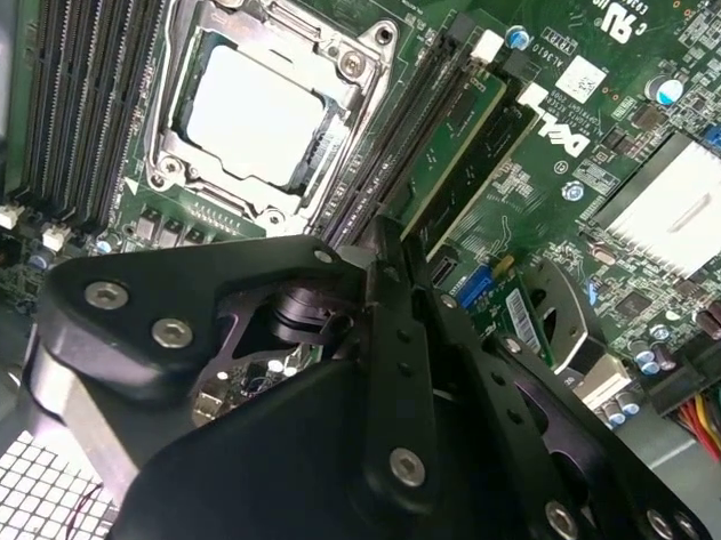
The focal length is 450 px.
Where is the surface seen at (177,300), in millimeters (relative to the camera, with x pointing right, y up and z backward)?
(-32, -5, -78)

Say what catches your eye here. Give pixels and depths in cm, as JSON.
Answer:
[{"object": "thin green ram stick", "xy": [450, 145], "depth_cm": 15.9}]

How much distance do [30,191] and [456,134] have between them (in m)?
0.181

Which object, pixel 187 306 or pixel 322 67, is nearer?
pixel 187 306

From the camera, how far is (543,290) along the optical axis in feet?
0.535

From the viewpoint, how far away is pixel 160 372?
0.214ft

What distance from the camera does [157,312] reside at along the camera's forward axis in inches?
2.88

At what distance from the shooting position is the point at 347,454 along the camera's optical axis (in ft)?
0.220

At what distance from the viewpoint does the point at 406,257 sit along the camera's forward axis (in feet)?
0.484

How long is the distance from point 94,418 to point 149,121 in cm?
14.4

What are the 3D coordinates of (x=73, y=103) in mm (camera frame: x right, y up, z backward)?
(-111, 65, -173)

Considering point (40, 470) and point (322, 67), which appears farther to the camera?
point (40, 470)

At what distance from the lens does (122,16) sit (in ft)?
0.510

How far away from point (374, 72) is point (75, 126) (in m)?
0.121

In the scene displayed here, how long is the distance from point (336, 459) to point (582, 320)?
10.2 cm

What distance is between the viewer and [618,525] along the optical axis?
0.080 m

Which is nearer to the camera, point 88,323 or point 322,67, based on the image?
point 88,323

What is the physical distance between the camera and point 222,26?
0.496 feet
